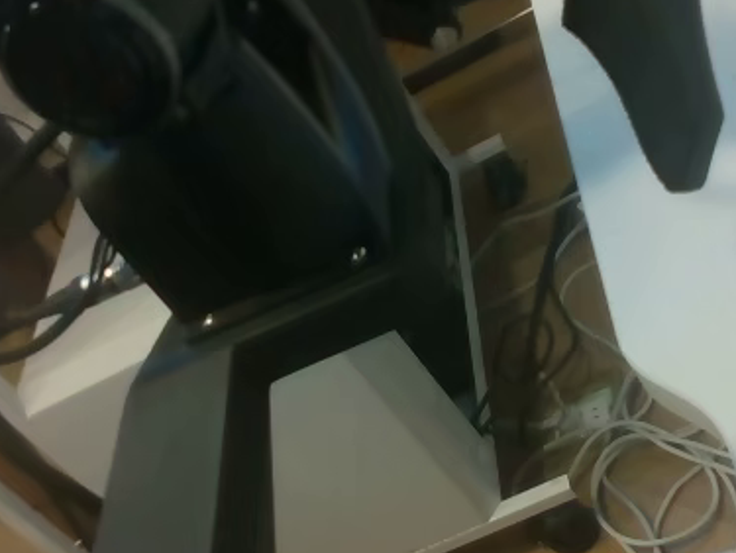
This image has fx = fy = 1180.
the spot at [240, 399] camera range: 448 millimeters
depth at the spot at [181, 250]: 475 millimeters
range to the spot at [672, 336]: 420 millimeters
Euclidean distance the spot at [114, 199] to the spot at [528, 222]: 1231 millimeters
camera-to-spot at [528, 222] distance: 1648 millimeters
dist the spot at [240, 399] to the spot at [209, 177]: 85 millimeters
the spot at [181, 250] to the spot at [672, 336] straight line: 194 millimeters
